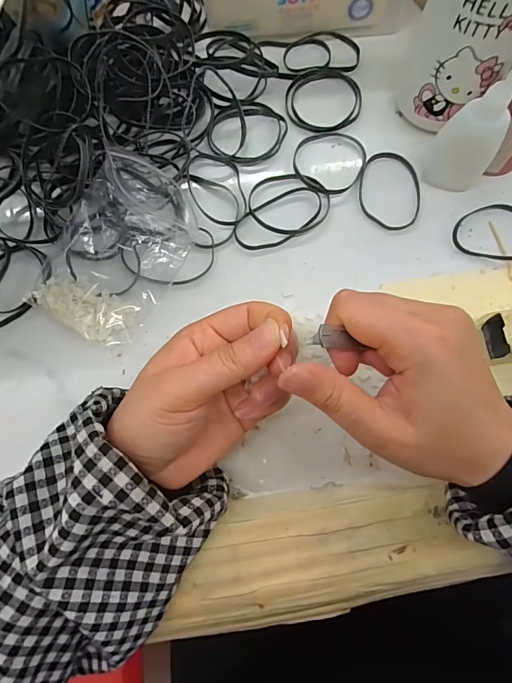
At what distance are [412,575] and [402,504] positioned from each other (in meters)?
0.04

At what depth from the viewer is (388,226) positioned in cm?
30.9

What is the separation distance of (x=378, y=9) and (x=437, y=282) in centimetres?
24.9

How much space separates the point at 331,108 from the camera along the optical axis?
1.104ft

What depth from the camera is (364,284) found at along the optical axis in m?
0.30

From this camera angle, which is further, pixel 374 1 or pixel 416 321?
pixel 374 1

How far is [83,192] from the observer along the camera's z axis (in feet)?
0.95

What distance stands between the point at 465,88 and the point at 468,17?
47 millimetres

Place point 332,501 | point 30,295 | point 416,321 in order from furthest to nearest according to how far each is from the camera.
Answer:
point 30,295
point 332,501
point 416,321

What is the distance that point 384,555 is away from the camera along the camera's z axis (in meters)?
0.25

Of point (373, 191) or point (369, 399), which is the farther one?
point (373, 191)

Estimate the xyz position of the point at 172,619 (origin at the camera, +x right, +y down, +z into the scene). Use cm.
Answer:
(-5.0, 16.7, 23.8)

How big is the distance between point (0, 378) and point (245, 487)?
19.5 centimetres

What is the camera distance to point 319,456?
0.27 meters

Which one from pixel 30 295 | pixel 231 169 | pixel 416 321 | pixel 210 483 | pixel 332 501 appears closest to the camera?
pixel 416 321

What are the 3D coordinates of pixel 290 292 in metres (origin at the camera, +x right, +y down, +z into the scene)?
(0.026, -0.037, 0.298)

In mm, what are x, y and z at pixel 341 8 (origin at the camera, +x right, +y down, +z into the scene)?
(73, -286, 340)

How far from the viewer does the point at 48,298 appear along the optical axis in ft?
0.96

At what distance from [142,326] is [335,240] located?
161mm

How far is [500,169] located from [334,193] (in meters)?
0.13

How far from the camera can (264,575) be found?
0.24 meters

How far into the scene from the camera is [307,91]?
1.122ft

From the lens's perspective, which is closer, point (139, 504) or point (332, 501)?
point (139, 504)
